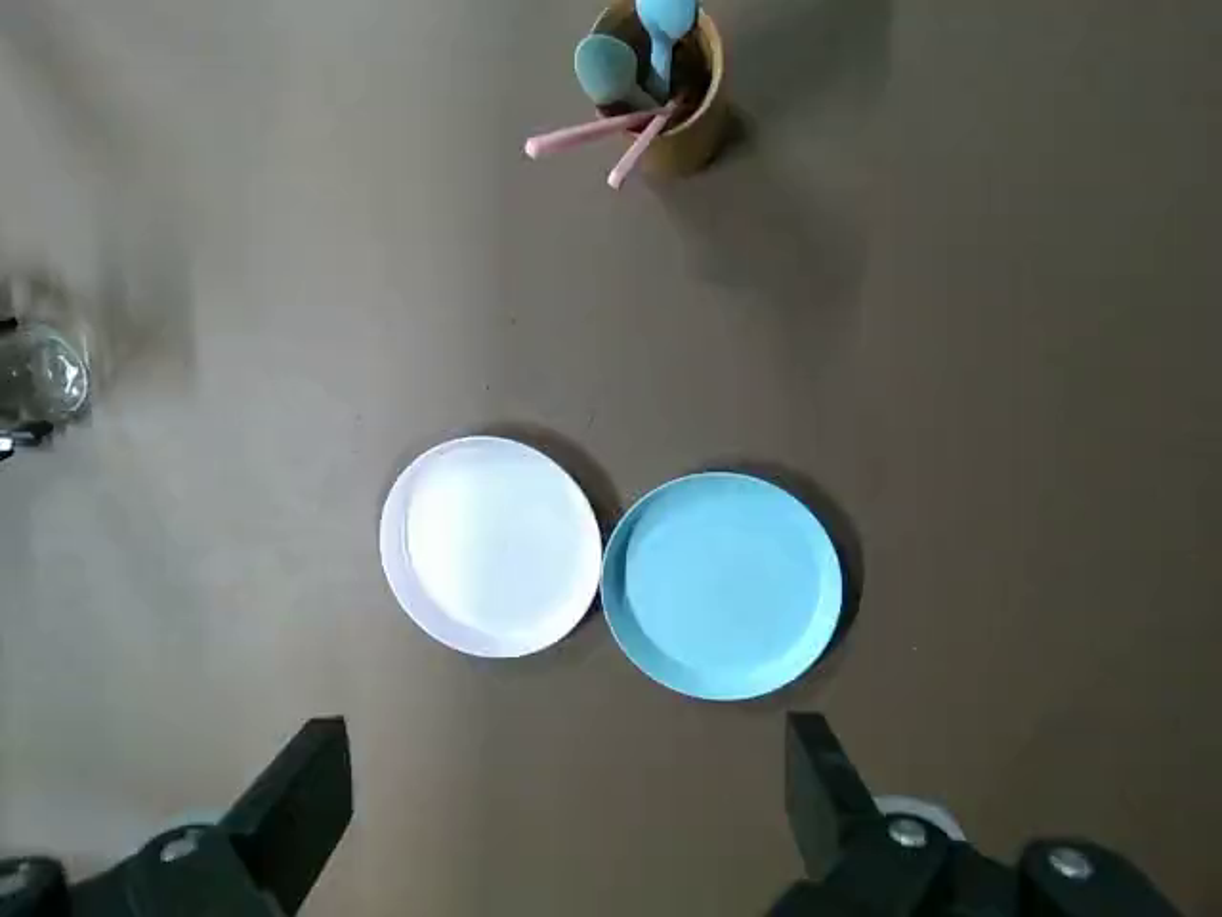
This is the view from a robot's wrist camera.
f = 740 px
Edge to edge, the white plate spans nineteen centimetres.
